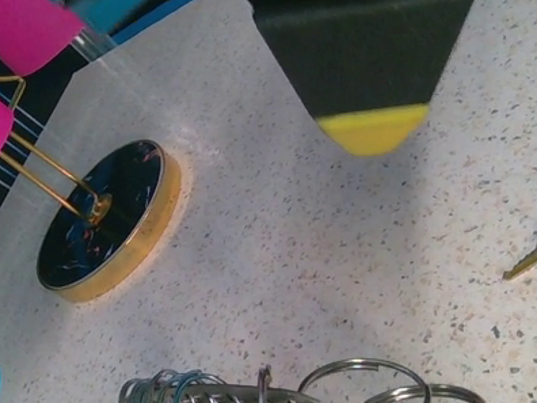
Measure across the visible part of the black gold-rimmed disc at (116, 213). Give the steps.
True size ≈ 14.2 cm
Edge pixels: (57, 292), (164, 152)
Apparent size = √((164 - 57)² + (292 - 152)²) = 176 px
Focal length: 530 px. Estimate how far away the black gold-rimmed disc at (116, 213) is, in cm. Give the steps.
Depth = focal length × true size / apparent size = 530 × 14.2 / 176 = 42.8 cm
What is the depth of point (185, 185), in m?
0.426
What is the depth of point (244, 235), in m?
0.346
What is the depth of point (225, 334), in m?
0.308
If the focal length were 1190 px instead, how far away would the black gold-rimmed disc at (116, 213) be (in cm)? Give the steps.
Depth = focal length × true size / apparent size = 1190 × 14.2 / 176 = 96.0 cm
